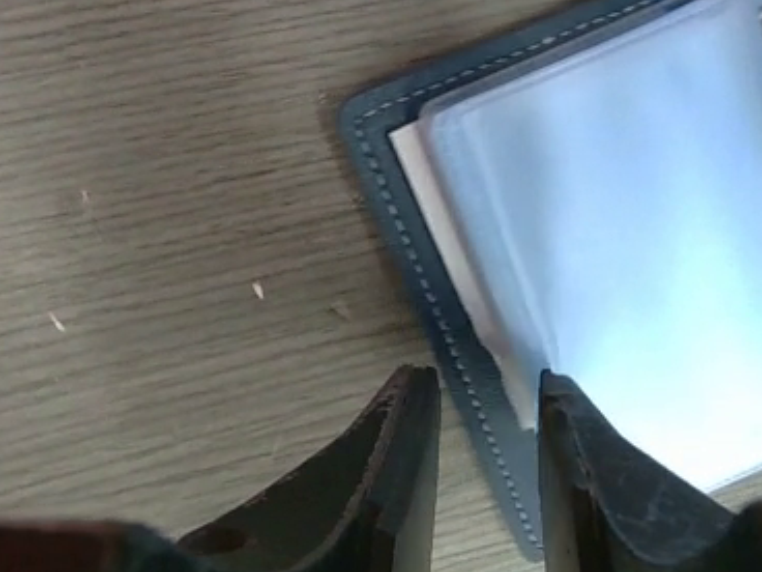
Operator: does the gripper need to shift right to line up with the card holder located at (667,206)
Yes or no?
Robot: yes
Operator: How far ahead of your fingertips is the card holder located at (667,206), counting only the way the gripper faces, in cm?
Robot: 2.7
